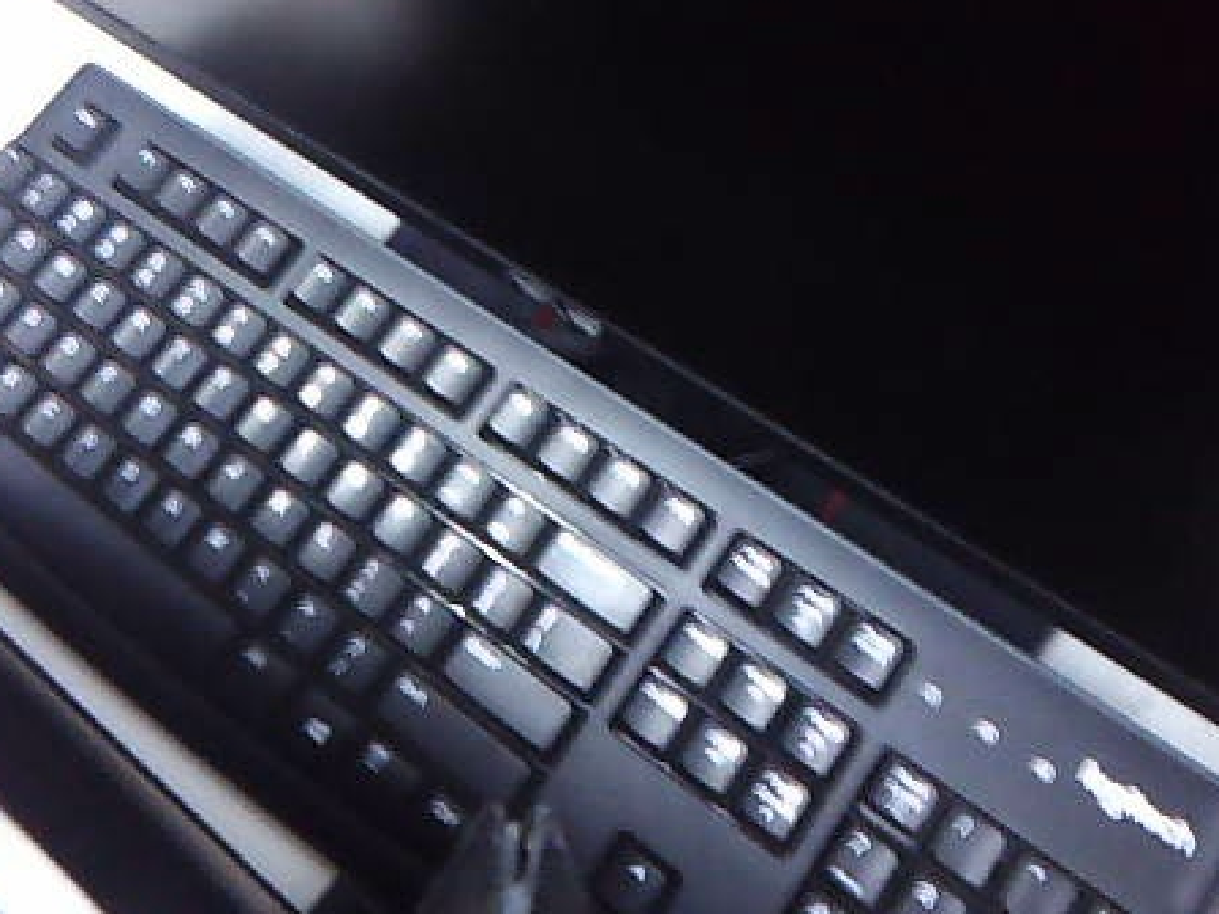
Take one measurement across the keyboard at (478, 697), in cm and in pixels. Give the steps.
Actual span: about 15.1 cm
Endpoints: (363, 883), (653, 416)
Span in pixels = sqrt((653 - 363)^2 + (883 - 416)^2) = 550 px
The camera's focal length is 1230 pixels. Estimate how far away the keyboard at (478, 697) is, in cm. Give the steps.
Depth = focal length * actual span / span in pixels = 1230 * 15.1 / 550 = 33.8 cm
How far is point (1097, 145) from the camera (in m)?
0.157
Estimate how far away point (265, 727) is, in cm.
35.7
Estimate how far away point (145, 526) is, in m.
0.385
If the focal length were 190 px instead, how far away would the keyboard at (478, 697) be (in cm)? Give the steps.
Depth = focal length * actual span / span in pixels = 190 * 15.1 / 550 = 5.2 cm
